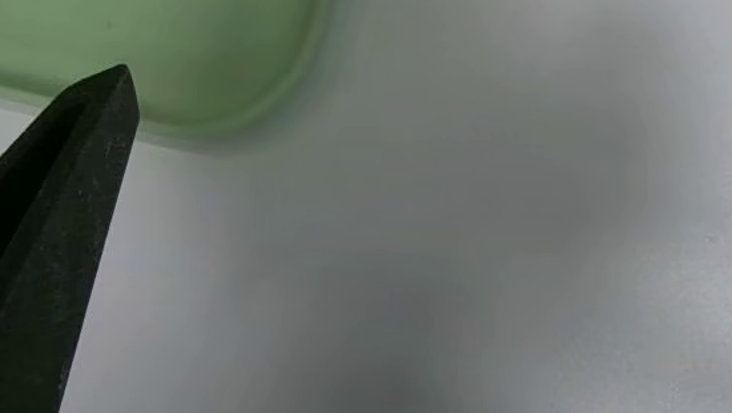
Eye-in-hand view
camera to the spot at (268, 28) distance pls
(Unit: centimetres) Round it. Return JSON.
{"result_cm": 22}
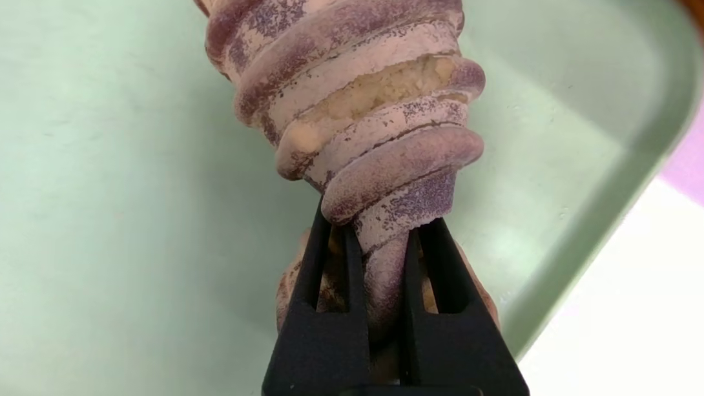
camera to the striped bread roll seen at (356, 80) distance pls
(Unit: centimetres) Round it. Return JSON.
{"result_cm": 9}
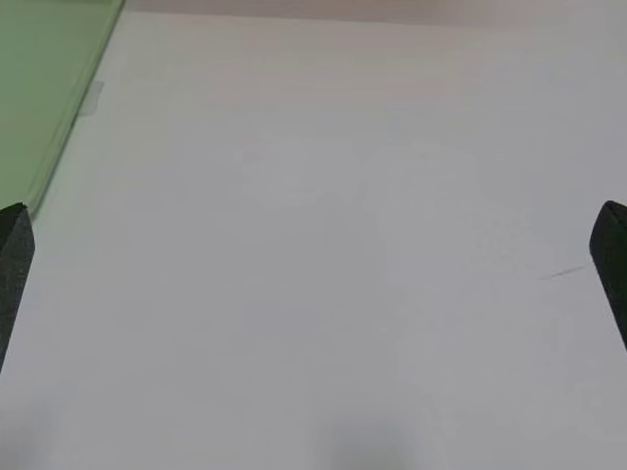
camera to the spot at (74, 336) distance pls
(Unit: centimetres) Round it. Return JSON.
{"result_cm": 23}
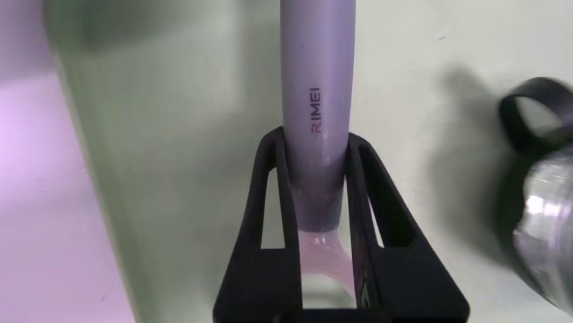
camera to the peeler seen at (318, 66) distance pls
(Unit: centimetres) Round it. Return JSON.
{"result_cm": 12}
